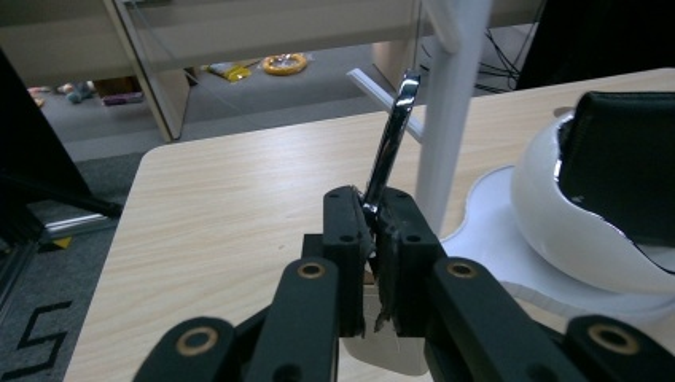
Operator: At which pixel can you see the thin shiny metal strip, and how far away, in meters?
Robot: (390, 139), 0.09 meters
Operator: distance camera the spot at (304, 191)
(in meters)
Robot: 0.36 meters
